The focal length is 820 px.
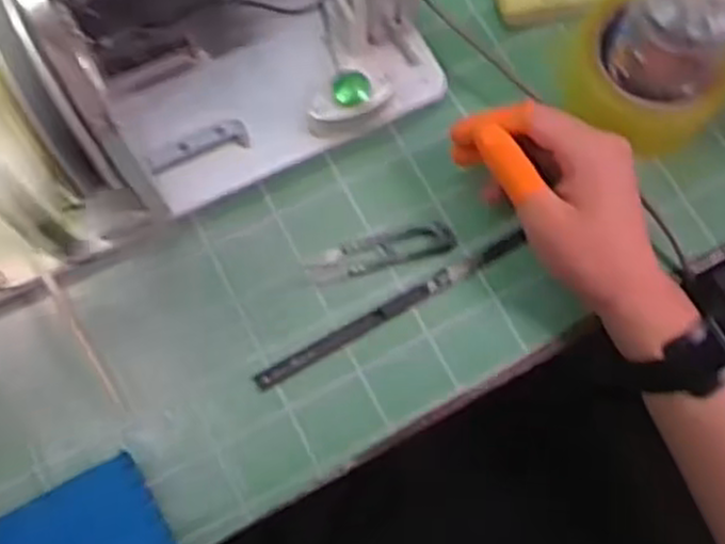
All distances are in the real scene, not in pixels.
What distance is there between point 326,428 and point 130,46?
0.934 feet

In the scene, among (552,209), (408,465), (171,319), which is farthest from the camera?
(408,465)

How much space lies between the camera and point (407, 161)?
1.772ft

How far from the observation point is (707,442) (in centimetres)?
44.7

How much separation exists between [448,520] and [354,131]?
0.32 metres

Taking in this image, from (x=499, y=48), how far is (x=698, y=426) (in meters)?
0.28

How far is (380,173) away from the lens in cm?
53.9

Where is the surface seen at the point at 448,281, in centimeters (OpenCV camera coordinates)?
(5.4, 0.6, 51.4)

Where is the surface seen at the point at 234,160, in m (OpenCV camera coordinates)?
(-0.081, -0.071, 0.523)

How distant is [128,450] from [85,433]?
3.2 cm

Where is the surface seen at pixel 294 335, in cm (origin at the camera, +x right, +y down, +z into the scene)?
(-4.1, 3.9, 50.8)

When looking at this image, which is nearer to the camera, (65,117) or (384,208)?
(65,117)

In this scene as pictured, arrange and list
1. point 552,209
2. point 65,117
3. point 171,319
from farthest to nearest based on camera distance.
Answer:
point 171,319 → point 552,209 → point 65,117

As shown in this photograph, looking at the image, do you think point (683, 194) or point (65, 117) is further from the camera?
point (683, 194)

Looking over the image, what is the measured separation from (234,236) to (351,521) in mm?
246

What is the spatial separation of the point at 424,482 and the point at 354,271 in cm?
21.9

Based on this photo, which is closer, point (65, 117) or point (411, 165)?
point (65, 117)

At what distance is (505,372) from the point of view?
49.3 centimetres

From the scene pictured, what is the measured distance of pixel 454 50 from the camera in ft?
1.90

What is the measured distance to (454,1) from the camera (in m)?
0.57

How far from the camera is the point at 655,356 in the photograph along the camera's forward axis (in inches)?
18.05

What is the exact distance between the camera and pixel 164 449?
48.6 cm

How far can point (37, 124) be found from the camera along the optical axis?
0.35 meters
